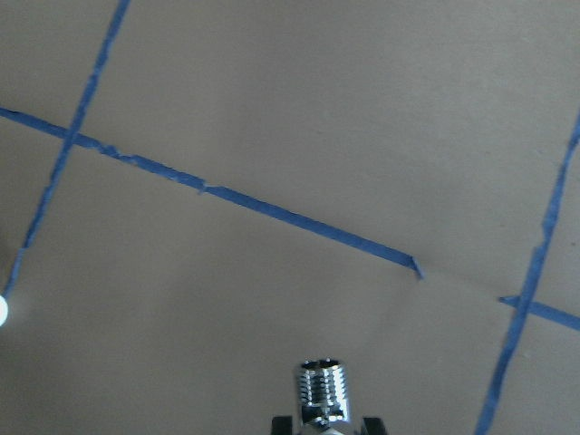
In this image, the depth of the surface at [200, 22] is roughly 0.383 m.
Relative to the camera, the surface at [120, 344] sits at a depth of 0.357 m.
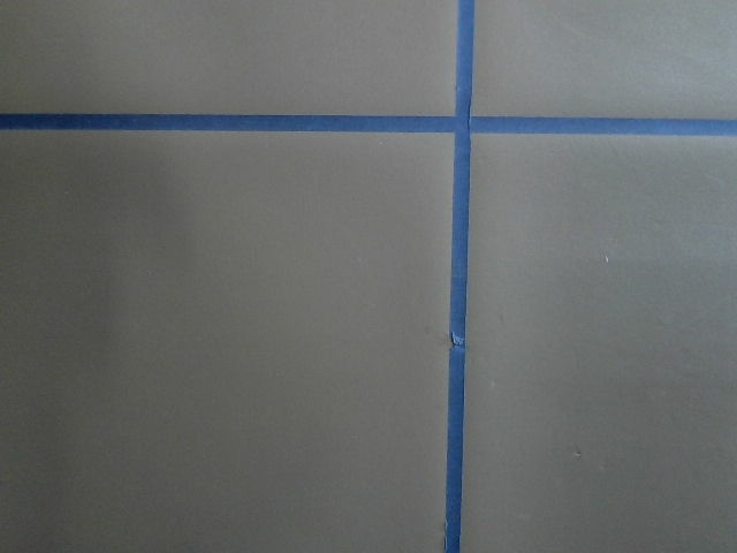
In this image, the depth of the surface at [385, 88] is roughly 0.328 m.
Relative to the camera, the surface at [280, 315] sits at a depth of 0.337 m.
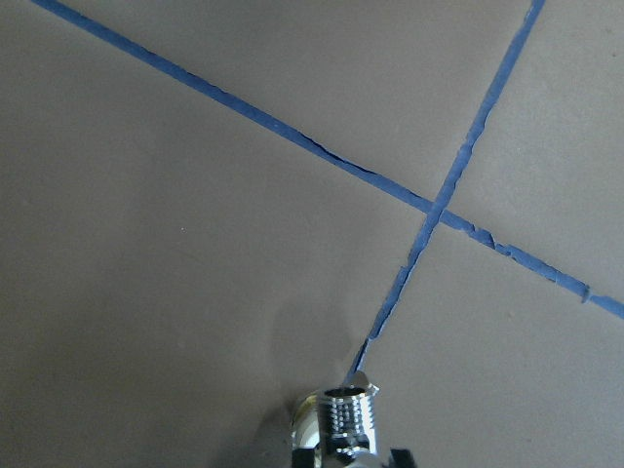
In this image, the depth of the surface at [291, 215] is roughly 0.331 m.
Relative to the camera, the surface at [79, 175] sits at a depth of 0.327 m.
